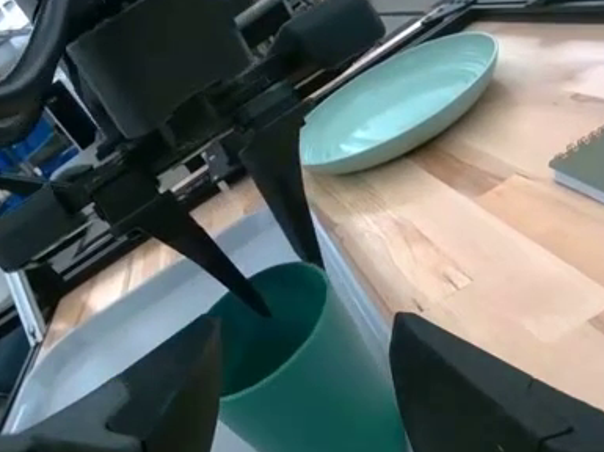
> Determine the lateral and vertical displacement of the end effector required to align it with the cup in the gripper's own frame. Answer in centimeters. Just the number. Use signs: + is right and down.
+0.9, +7.8
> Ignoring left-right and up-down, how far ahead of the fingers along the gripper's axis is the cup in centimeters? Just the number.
7.6
